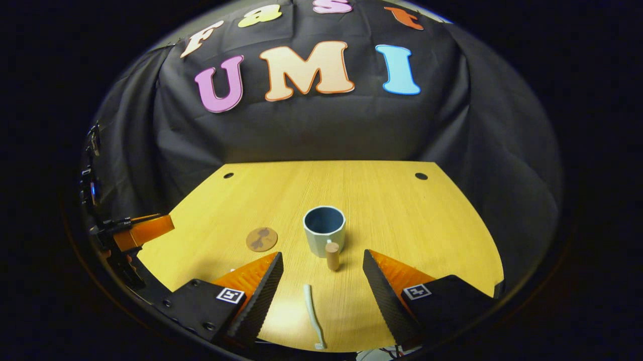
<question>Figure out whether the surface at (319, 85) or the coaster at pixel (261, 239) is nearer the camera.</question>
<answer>That would be the coaster at pixel (261, 239).</answer>
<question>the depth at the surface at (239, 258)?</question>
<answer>The camera is 300 mm from the surface at (239, 258).</answer>
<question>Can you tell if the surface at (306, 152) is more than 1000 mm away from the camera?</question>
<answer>no</answer>
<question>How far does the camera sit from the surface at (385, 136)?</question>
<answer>I'd say 630 mm.</answer>
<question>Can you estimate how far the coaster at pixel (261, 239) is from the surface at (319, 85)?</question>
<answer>They're about 638 mm apart.</answer>
